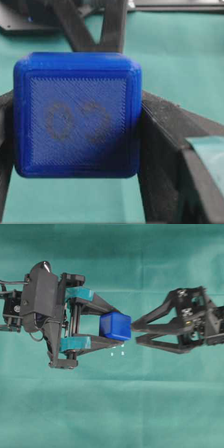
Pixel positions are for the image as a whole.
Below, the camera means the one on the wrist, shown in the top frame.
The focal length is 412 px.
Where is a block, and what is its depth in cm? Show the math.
Pixel: (76, 116)
Opposite edges: (13, 115), (140, 115)
Size in pixels = 140 - 13 = 127 px
Physical size ≈ 4.1 cm
Depth = focal length · physical size / size in pixels = 412 · 4.1 / 127 = 13.3 cm
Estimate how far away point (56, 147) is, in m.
0.130
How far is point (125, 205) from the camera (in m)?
0.433
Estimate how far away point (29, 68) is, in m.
0.127
